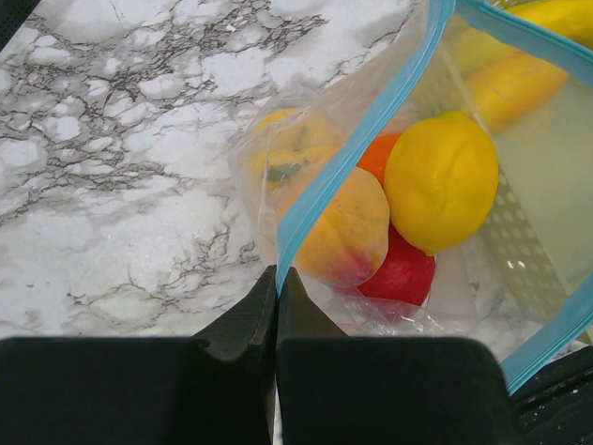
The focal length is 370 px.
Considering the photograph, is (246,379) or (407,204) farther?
(407,204)

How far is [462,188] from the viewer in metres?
0.206

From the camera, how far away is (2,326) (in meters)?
0.307

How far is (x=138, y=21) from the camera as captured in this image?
1.104 feet

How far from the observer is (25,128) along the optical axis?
0.322 metres

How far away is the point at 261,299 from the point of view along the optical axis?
4.13 inches

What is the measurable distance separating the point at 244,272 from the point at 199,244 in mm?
47

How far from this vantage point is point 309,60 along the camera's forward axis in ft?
1.130

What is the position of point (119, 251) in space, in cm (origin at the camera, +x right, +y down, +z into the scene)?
(-15.4, 2.5, 31.8)

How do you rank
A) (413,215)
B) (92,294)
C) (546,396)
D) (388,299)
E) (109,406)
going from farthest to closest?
(546,396)
(92,294)
(388,299)
(413,215)
(109,406)

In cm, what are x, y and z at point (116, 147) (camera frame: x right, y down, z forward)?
(-15.9, -6.6, 32.6)

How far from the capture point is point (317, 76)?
0.344 meters

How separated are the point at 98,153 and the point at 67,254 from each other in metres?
0.092

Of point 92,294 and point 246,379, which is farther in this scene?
point 92,294

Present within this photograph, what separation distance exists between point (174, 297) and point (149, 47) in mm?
226

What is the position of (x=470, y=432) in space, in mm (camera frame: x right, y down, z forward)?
(13, 16, 28)

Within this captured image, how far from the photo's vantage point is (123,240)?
1.048 feet

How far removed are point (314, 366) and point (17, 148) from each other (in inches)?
15.20

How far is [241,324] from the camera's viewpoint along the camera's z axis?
0.284 feet

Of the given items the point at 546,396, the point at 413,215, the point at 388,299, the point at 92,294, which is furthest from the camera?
the point at 546,396

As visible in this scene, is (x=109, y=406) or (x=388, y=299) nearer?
(x=109, y=406)

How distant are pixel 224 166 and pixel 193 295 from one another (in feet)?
0.383

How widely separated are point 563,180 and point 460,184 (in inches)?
8.32
